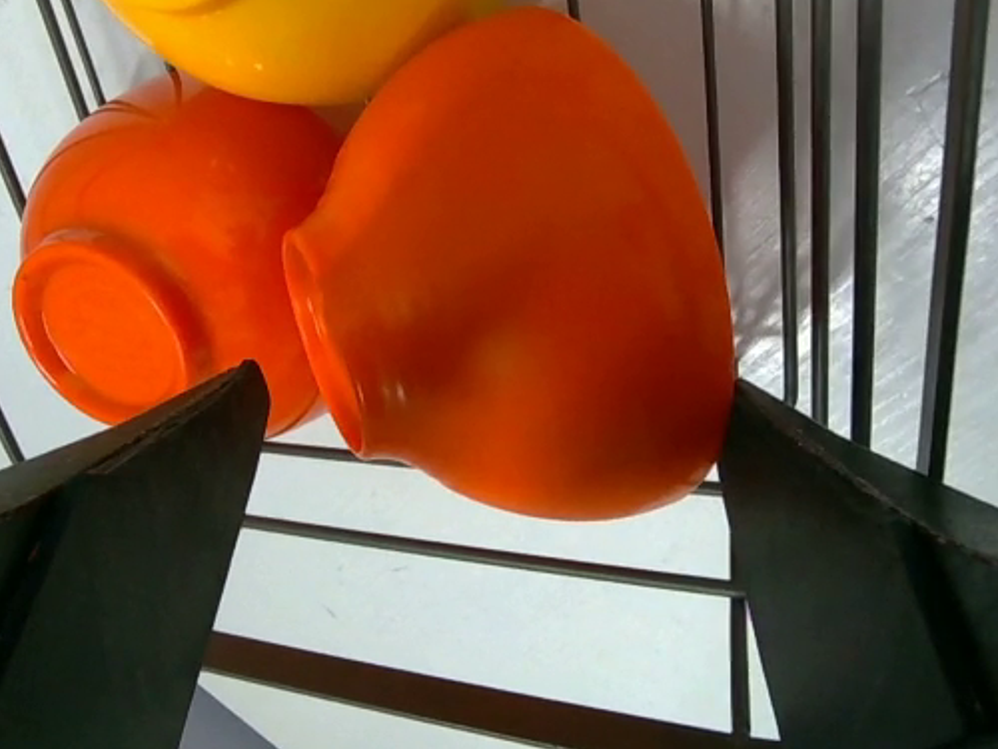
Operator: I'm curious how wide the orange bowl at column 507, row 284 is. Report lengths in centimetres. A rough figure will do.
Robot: Probably around 7 centimetres.
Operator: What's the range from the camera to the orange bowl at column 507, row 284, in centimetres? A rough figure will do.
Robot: About 13 centimetres from the camera.
